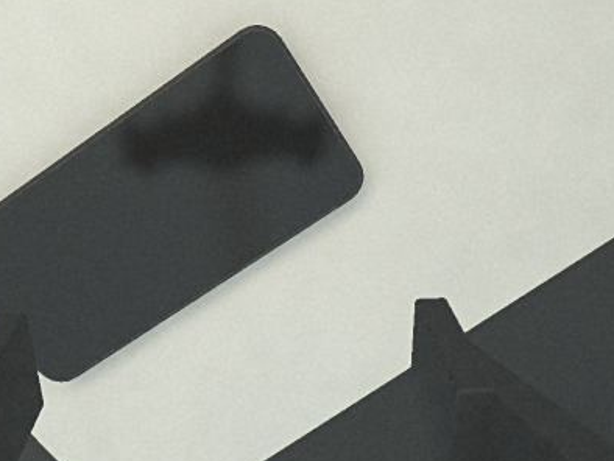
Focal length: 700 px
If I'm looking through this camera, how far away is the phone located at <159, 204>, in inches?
10.6 inches, roughly.
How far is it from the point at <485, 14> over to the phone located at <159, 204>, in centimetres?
I'd say 14.2 centimetres.
